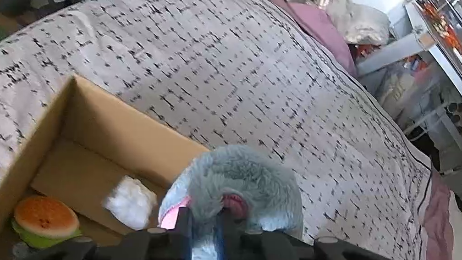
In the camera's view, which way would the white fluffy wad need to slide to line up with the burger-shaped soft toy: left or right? left
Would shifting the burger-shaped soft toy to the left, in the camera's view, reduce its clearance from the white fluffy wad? no
